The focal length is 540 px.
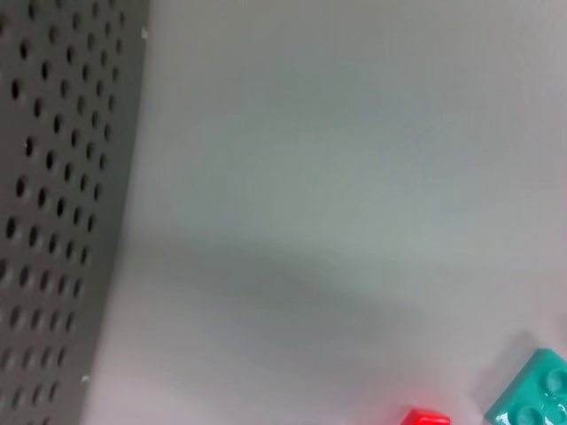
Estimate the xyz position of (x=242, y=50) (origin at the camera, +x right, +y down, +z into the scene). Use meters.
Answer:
(-0.014, -0.067, 0.219)

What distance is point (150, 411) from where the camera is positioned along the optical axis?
0.631 ft

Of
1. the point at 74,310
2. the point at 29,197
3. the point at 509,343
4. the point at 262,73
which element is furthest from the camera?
the point at 262,73

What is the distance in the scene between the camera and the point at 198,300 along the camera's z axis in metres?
0.199

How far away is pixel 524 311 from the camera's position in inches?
7.54

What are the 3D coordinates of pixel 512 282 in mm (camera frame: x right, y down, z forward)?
(83, 24, 194)

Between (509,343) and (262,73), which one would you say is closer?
(509,343)

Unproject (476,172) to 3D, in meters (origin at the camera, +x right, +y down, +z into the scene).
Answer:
(0.074, -0.016, 0.203)

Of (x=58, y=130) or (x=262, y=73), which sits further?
(x=262, y=73)

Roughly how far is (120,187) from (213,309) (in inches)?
2.17

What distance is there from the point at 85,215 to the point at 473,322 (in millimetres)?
135

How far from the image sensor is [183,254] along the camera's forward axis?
0.666 ft

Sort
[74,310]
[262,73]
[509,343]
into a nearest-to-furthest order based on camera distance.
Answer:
[74,310] → [509,343] → [262,73]

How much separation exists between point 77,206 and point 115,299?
0.054m

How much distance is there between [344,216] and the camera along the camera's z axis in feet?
0.664

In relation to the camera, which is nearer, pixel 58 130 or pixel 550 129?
pixel 58 130

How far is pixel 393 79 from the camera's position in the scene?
0.213m

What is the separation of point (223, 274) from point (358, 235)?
0.052 metres

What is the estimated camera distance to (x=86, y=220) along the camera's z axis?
0.542 ft

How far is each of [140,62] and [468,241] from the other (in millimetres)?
139

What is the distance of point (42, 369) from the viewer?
0.495ft

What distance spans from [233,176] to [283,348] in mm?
67

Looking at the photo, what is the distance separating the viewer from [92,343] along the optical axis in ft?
0.604
